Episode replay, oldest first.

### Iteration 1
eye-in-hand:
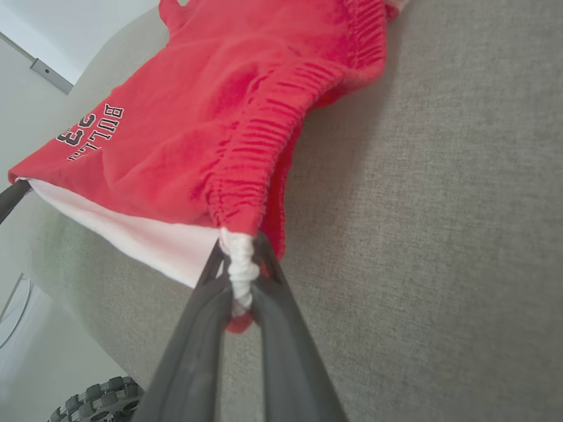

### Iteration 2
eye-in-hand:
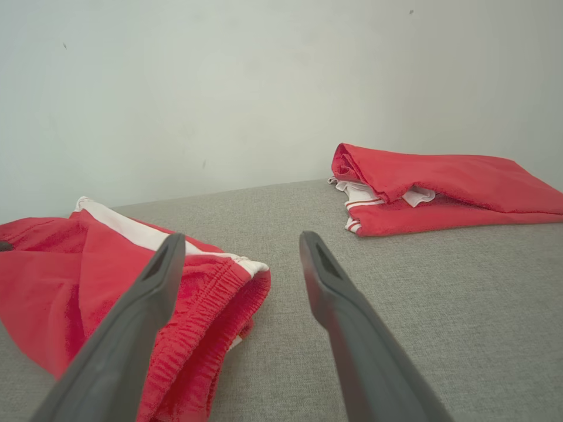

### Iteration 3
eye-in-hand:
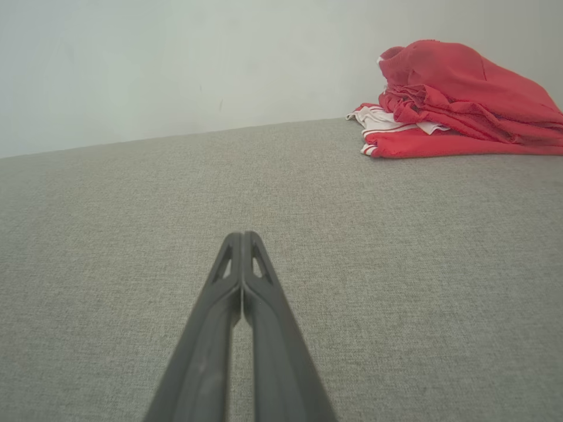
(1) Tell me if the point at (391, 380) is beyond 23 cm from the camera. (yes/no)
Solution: No.
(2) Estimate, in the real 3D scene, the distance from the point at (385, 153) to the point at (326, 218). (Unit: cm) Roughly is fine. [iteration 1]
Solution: 4
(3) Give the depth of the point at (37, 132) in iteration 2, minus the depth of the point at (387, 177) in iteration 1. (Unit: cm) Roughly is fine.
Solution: 38
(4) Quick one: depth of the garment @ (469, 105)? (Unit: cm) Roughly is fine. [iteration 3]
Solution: 31
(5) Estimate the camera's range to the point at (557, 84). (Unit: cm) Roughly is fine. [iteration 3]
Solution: 59
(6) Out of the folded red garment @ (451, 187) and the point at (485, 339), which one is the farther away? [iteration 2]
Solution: folded red garment @ (451, 187)
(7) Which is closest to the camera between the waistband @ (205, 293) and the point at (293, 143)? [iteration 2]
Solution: waistband @ (205, 293)
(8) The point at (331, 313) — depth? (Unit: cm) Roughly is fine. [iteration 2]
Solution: 8
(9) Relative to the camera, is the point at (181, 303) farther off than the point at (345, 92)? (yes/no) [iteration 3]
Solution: No.
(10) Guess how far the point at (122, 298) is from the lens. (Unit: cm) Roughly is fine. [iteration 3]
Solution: 18
